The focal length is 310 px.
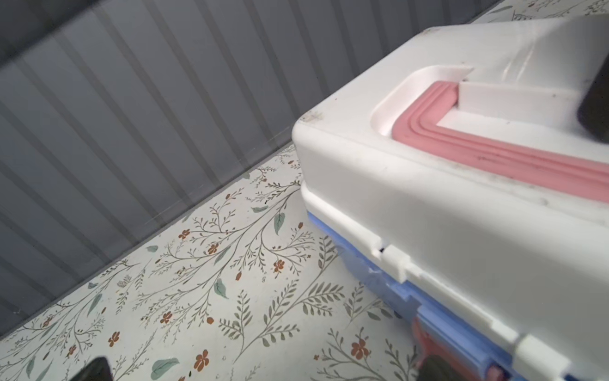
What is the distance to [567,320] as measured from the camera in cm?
10.6

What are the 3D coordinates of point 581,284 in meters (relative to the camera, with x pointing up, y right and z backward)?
(-0.025, 0.076, -0.097)

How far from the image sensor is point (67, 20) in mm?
344

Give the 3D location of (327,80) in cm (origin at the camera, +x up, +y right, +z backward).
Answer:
(16.4, 3.3, -50.9)

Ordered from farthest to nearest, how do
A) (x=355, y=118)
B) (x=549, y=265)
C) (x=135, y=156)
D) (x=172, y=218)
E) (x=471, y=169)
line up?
(x=172, y=218)
(x=135, y=156)
(x=355, y=118)
(x=471, y=169)
(x=549, y=265)

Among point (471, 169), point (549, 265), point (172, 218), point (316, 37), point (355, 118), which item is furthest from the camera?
point (172, 218)

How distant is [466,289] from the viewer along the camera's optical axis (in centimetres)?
13.6

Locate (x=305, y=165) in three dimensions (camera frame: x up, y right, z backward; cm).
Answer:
(1.5, -0.1, -20.0)

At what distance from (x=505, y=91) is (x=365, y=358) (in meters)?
0.17

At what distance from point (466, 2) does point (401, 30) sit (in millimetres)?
120

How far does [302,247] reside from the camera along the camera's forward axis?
32.0cm

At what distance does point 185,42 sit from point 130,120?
0.13 meters

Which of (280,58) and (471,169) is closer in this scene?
(471,169)

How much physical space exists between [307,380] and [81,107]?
415mm

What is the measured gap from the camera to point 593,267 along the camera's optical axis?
0.09 meters

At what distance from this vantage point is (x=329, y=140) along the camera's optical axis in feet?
0.57

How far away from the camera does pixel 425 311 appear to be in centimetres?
15.4

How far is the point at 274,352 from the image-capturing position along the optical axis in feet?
0.82

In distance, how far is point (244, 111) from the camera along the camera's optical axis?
478 millimetres

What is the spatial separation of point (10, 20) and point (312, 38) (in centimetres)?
38.0

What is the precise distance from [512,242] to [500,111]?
0.07m

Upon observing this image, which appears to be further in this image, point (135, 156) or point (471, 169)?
point (135, 156)
